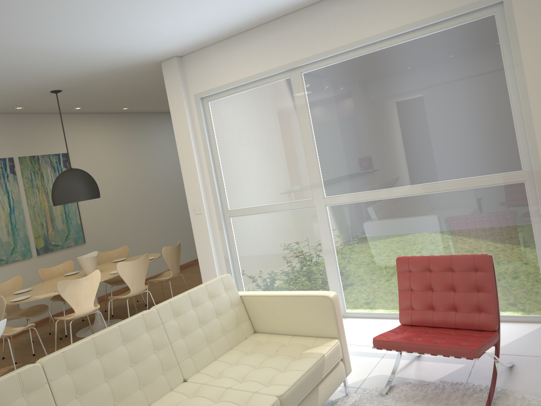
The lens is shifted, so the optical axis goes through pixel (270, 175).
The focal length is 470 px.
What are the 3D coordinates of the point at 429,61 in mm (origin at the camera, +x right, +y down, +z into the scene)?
(1411, -1012, 4143)

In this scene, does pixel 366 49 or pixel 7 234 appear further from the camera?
pixel 7 234

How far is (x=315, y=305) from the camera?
129 inches

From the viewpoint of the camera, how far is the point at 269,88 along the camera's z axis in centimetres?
508

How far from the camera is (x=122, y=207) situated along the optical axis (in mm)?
8405

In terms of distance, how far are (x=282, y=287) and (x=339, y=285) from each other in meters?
0.73

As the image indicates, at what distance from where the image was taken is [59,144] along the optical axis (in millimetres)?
7580

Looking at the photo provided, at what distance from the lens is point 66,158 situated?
7.61 meters

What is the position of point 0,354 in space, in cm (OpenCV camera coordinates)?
(-340, 225, 589)

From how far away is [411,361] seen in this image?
11.9 ft

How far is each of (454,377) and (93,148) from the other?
22.2 feet

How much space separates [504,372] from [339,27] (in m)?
3.20

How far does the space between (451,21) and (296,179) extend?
2.13 meters

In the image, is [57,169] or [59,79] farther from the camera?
[57,169]

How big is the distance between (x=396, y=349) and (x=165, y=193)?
273 inches

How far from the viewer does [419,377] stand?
3368 millimetres

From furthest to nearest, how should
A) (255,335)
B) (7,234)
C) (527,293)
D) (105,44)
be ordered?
(7,234)
(105,44)
(527,293)
(255,335)

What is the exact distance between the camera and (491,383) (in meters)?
2.96

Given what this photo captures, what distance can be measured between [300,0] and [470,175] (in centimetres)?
225

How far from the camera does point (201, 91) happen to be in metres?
5.53

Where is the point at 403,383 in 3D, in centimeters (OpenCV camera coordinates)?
(94, 147, 330)

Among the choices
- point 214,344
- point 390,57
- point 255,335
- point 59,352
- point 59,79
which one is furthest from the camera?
point 59,79
